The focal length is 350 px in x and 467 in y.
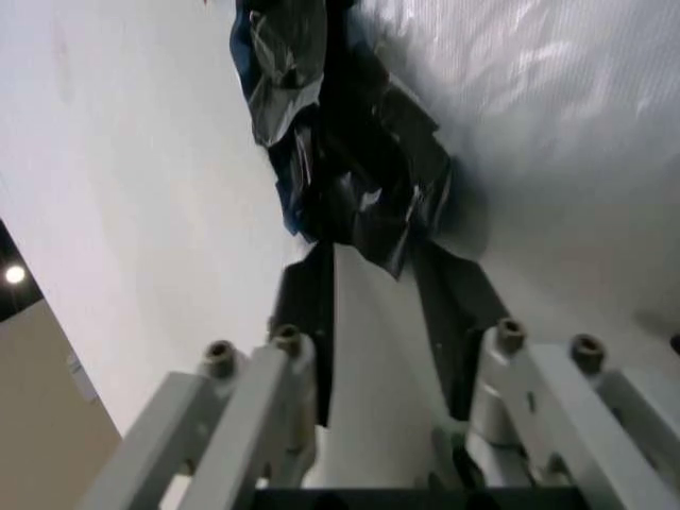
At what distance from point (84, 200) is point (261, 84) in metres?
0.39

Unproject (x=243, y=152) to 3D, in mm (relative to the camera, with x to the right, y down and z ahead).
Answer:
(-58, -50, 216)

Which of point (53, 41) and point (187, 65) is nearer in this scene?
point (187, 65)

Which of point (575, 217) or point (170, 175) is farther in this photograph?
point (170, 175)

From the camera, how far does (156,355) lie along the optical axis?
16.91 inches

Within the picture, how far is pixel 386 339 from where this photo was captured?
16.3 cm

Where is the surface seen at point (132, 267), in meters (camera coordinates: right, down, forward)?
(-0.233, 0.007, 0.392)

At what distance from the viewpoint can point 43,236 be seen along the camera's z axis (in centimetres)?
58.9

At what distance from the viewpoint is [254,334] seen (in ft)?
0.89

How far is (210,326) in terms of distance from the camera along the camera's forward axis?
12.42 inches

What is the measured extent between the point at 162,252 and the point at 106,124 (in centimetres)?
10.3

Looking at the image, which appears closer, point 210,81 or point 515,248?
point 515,248

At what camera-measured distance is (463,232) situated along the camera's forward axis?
0.399ft

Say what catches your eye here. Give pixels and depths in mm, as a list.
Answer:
- knot (340, 158): 128 mm

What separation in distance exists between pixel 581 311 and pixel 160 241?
0.33 meters

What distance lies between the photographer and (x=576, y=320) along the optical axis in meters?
0.10

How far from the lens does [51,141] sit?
0.43 metres

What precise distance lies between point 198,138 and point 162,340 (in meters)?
0.23
